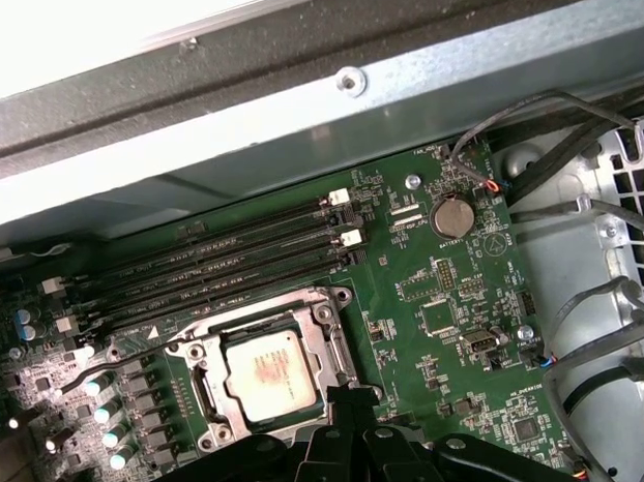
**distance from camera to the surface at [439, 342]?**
0.22 meters

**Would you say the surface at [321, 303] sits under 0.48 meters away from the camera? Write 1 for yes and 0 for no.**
1

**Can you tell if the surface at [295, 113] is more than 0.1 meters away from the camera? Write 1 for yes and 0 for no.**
0

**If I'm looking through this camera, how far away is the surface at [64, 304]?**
0.20 meters

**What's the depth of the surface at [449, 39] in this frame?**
0.06 meters

